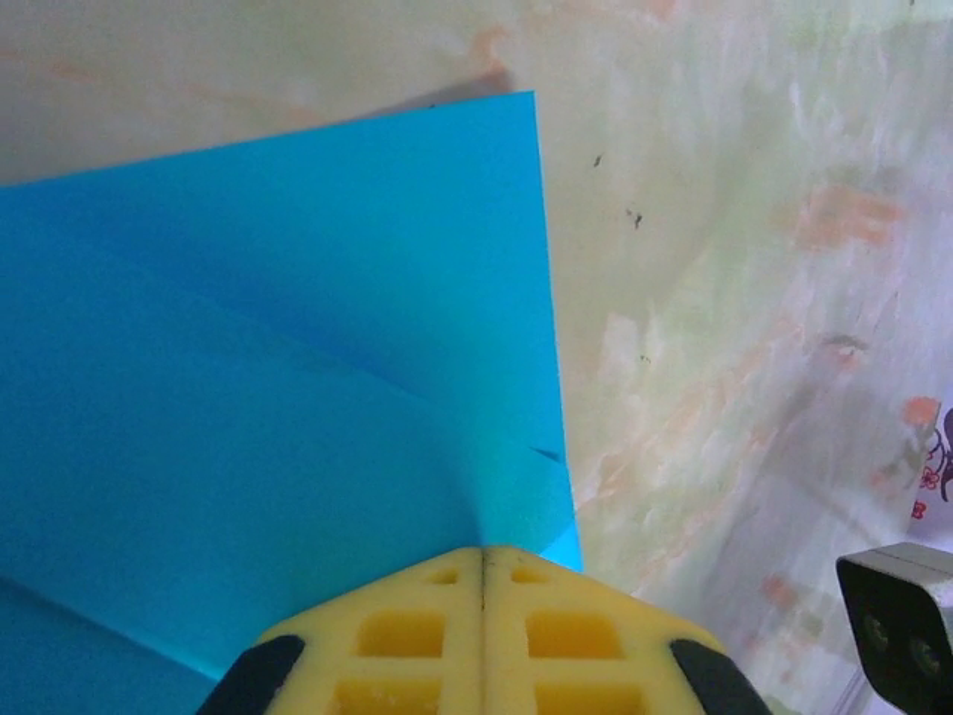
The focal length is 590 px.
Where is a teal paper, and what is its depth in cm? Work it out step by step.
Position in the image: (279, 379)
Endpoints: (241, 145), (289, 614)
Size in the image = sqrt((289 - 241)^2 + (614 - 145)^2) = 471 px
True size ≈ 5.4 cm
Distance = focal length * true size / size in the image = 590 * 5.4 / 471 = 6.8 cm
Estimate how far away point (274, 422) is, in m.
0.066
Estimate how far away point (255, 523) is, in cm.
6.7
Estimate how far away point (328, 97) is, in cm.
6.1
